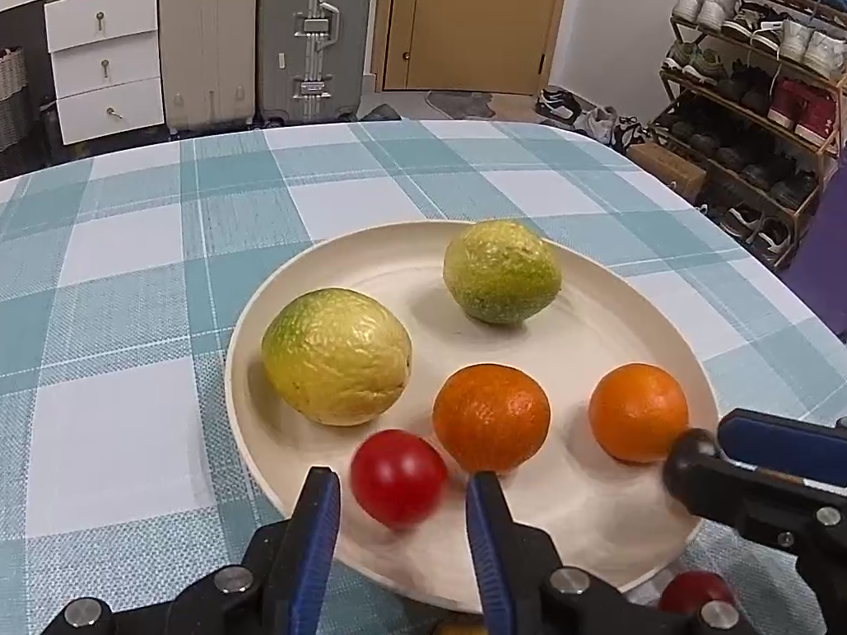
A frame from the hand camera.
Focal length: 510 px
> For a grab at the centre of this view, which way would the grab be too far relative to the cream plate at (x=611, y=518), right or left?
Left
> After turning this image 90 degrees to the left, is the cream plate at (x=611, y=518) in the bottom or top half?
Top
